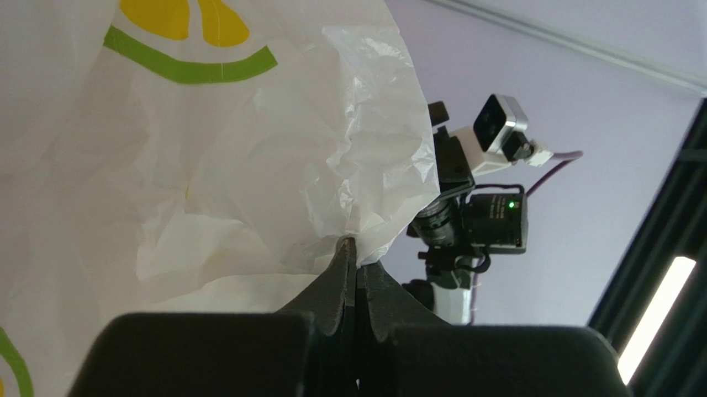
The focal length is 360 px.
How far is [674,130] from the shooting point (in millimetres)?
921

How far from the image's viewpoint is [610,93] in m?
0.913

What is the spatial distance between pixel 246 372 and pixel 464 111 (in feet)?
3.385

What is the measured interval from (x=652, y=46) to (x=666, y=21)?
0.283 ft

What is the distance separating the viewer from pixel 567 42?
2.915 feet

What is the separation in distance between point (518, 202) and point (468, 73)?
2.328 feet

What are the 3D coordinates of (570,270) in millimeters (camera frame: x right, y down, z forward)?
(620, 200, 1041)

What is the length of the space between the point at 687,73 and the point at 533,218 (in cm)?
48.7

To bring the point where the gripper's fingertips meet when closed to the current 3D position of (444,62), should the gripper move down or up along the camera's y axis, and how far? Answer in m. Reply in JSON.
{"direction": "up", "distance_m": 0.396}

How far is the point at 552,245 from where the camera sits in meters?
1.028

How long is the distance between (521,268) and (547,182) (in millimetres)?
263

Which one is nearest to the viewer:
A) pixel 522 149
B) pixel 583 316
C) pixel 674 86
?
pixel 522 149

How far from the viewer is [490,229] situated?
1.210 ft

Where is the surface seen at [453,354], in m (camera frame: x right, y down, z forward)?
(0.008, 0.013, 0.031)

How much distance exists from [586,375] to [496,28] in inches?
41.66

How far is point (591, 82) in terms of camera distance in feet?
2.997

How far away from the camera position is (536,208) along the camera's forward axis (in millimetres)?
1012

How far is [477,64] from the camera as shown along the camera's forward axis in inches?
37.38

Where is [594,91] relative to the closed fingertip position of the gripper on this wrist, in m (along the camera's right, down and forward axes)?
(0.610, -0.306, 0.769)

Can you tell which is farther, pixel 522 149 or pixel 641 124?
pixel 641 124

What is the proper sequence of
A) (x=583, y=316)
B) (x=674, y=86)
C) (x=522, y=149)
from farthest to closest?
1. (x=583, y=316)
2. (x=674, y=86)
3. (x=522, y=149)

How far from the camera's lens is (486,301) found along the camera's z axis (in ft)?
3.576

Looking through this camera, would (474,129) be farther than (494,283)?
No

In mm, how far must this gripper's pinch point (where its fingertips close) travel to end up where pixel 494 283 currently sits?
1036

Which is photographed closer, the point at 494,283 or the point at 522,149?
the point at 522,149

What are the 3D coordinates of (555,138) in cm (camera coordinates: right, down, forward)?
(53.1, -17.3, 96.1)

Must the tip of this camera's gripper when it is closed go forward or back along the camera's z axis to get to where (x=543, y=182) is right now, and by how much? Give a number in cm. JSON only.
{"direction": "forward", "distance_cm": 78.9}
